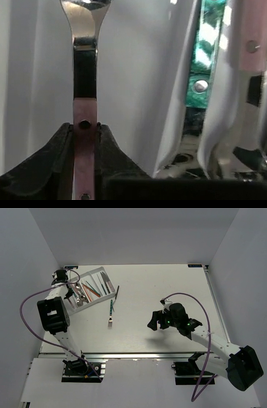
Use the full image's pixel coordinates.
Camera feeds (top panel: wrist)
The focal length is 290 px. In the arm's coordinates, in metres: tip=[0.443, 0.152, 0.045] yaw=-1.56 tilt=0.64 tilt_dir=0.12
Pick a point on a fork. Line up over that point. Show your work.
Fork: at (85, 163)
Spot straight below the gripper: (86, 131)
Error right in the picture: about 0.001 m
Error up in the picture: about -0.013 m
Picture right, in the arm's axes = (cos(yaw), sin(yaw)) = (cos(-1.56), sin(-1.56)) = (0.011, -1.000)
Picture up, in the arm's axes = (-sin(yaw), cos(yaw)) = (1.000, 0.011)
Move = error right * picture right + error up * picture up = 0.001 * (0.011, -1.000) + (-0.013) * (1.000, 0.011) = (-0.013, -0.001) m
Target = tip + move = (0.443, 0.152) + (-0.013, -0.001) = (0.430, 0.151) m
Distance to move = sqrt((-0.013)^2 + (-0.001)^2) = 0.013 m
Lined up to begin with (within 0.02 m)? 0.013 < 0.02, so yes
